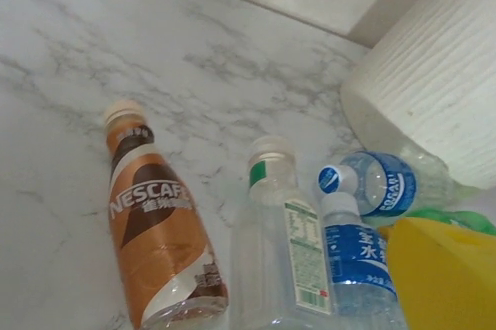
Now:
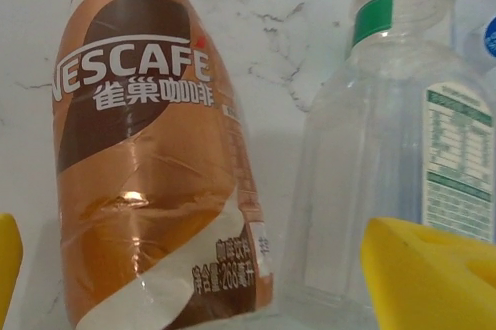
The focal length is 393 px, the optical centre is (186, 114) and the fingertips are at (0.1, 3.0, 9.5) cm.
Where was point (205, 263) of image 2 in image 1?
[200, 274]
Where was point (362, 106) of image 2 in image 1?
[257, 219]
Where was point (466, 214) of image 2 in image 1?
[310, 258]
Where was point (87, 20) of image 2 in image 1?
[131, 175]
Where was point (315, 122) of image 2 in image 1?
[236, 231]
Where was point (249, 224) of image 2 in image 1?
[215, 261]
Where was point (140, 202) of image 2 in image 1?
[170, 247]
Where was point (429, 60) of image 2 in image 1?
[286, 193]
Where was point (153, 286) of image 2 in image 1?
[180, 281]
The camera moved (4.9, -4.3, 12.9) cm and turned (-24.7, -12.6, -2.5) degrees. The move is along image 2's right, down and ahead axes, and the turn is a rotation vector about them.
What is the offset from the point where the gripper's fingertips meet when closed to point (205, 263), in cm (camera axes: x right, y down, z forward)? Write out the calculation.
Match in image 1: (200, 274)
Lens distortion: small
Without the rotation = (200, 274) rotated by (24.7, 12.6, 2.5) degrees = (282, 100)
Disparity in y = 100 - 263 = -163 px
Pixels from centre = 100 - 114 = -14 px
Depth = (focal length * move down - pixels from centre * move ahead) / disparity = (393 * (-4.3) - (-14) * 12.9) / (-163) = (-1689.9 - (-180.6)) / (-163) = -1509.3 / (-163) = 9.3 cm
Right of the camera = (x - centre x) * depth / focal length = (205 - 186) * 9.3 / 393 = 0.4 cm
Down from the camera = (y - centre y) * depth / focal length = (263 - 114) * 9.3 / 393 = 3.5 cm
Offset = (right, down, depth) - fingertips = (0.4, 3.5, 9.3) - (0.1, 3.0, 9.5) = (0.3, 0.5, -0.2) cm
Is that point where the fingertips would close? yes
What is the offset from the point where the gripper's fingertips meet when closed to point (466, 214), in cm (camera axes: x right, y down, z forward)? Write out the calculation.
Match in image 1: (310, 258)
Lens distortion: small
Without the rotation = (310, 258) rotated by (24.7, 12.6, 2.5) degrees = (400, 94)
Disparity in y = 94 - 214 = -120 px
Pixels from centre = 94 - 114 = -20 px
Depth = (focal length * move down - pixels from centre * move ahead) / disparity = (393 * (-4.3) - (-20) * 12.9) / (-120) = (-1689.9 - (-258)) / (-120) = -1431.9 / (-120) = 11.9 cm
Right of the camera = (x - centre x) * depth / focal length = (466 - 186) * 11.9 / 393 = 8.5 cm
Down from the camera = (y - centre y) * depth / focal length = (214 - 114) * 11.9 / 393 = 3.0 cm
Offset = (right, down, depth) - fingertips = (8.5, 3.0, 11.9) - (0.1, 3.0, 9.5) = (8.4, 0.0, 2.4) cm
Is that point where the fingertips would close? no
